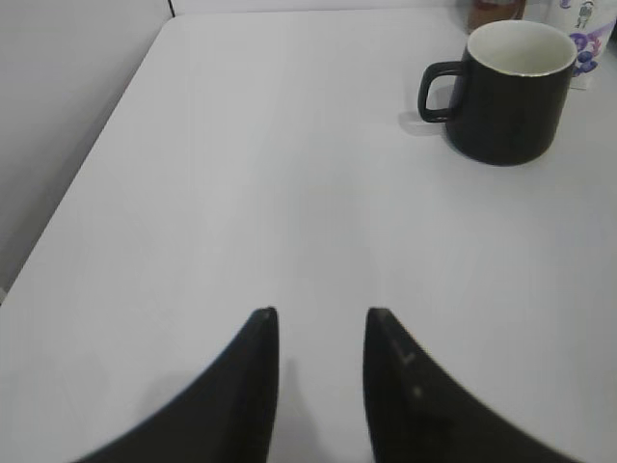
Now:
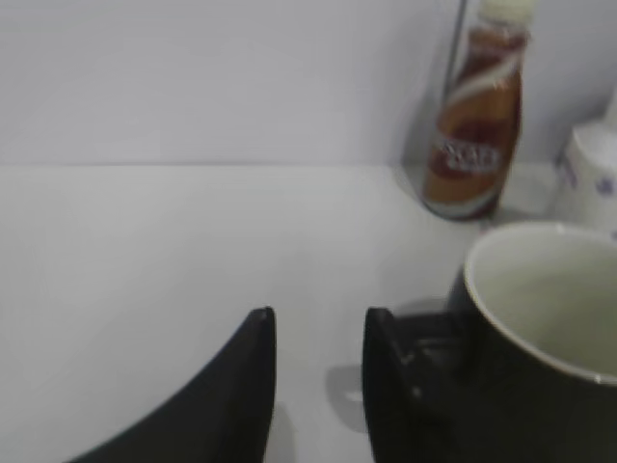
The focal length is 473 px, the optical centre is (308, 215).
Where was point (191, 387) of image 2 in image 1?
on the gripper
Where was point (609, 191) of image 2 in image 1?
[568, 5]
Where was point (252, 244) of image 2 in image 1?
[352, 58]
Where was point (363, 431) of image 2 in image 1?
[421, 135]
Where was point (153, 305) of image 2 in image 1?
[301, 88]
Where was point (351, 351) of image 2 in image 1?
[412, 106]
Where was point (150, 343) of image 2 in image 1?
[304, 104]
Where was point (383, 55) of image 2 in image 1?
out of view
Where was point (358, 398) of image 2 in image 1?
[416, 124]
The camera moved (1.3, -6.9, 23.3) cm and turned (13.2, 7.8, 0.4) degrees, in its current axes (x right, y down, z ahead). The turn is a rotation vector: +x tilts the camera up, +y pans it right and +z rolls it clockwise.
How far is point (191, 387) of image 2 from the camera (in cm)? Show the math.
In image 1: it moves with the camera, so can't triangulate
Depth by eye ≈ 8.2 cm
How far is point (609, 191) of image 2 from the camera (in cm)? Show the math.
In image 1: (568, 5)
Lens distortion: small
Corrected for the turn = (568, 5) rotated by (-13.2, -7.8, -0.4) degrees = (474, 132)
Shift in x = 474 − 609 = -135 px
Pixels from centre = 474 − 308 = 166 px
Depth = (focal length × move right − pixels from centre × move ahead) ÷ shift = (473 × 1.3 − 166 × 23.3) ÷ (-135) = (614.9 − 3867.8) ÷ (-135) = -3252.9 ÷ (-135) = 24.1 cm
